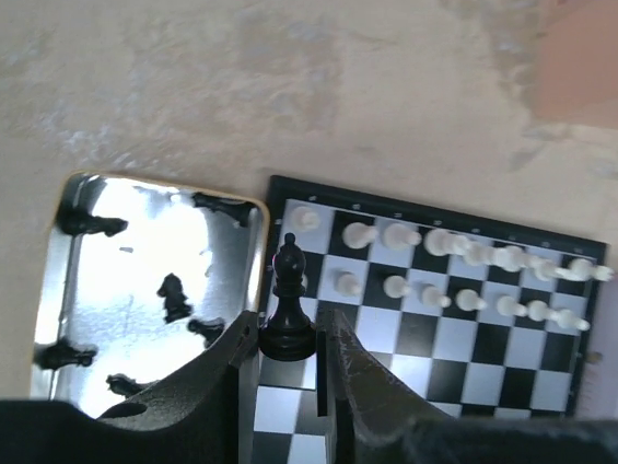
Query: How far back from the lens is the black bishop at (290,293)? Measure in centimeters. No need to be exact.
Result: about 14 cm
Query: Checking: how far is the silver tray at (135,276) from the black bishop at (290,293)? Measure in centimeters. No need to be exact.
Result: about 20 cm
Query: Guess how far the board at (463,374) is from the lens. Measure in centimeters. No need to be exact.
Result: about 35 cm
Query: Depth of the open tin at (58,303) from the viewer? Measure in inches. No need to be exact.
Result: about 12 in
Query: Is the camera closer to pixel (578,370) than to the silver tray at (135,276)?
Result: no
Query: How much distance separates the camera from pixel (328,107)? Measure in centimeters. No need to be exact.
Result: about 34 cm
